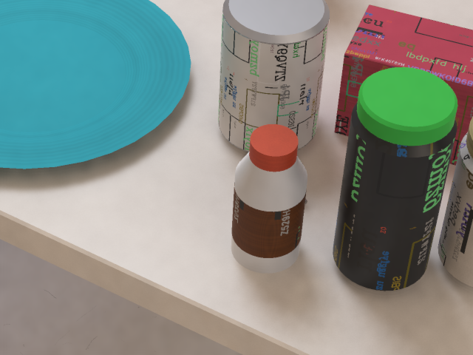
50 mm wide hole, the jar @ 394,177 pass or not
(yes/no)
no

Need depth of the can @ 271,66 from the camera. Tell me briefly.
Close to 844 mm.

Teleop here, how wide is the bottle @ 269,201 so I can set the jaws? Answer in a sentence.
It's about 45 mm across.

